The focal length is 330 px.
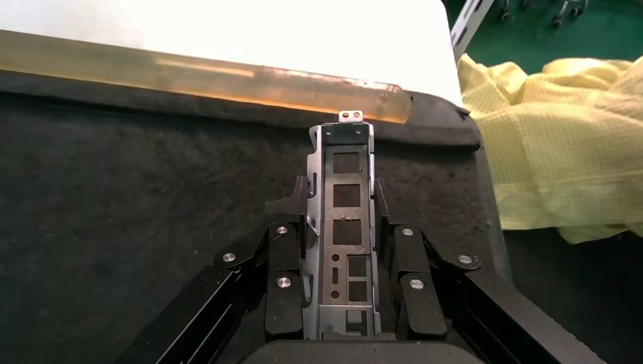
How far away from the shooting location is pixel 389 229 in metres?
0.125

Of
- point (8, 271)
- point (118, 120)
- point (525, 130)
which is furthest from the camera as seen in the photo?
point (525, 130)

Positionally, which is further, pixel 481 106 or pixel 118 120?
pixel 481 106

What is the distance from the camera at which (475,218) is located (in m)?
0.272

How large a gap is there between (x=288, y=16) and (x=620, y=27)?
264.1 centimetres

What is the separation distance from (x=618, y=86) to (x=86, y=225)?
1.876 ft

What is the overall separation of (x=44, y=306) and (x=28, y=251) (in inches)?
1.53

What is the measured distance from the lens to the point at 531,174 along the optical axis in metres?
0.354

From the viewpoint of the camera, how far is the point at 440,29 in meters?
0.410

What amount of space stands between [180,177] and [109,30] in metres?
0.187

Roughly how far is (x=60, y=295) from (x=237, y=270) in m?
0.170

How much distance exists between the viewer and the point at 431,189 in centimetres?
27.8

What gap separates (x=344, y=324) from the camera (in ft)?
0.454

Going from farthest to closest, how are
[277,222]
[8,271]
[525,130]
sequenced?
[525,130], [8,271], [277,222]

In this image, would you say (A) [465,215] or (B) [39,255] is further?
(A) [465,215]

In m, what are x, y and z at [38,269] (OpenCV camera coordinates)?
(-0.177, 0.052, 0.203)

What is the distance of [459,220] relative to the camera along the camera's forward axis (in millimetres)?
268

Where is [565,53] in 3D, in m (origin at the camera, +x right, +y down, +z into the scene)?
(1.345, -0.737, 1.823)

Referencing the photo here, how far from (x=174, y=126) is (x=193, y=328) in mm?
223

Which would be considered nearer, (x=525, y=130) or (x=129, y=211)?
(x=129, y=211)

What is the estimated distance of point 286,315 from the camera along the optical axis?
8.1 cm

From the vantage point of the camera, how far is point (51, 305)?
0.195 metres

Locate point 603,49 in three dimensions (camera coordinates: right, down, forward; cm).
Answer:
(162.9, -79.2, 190.5)
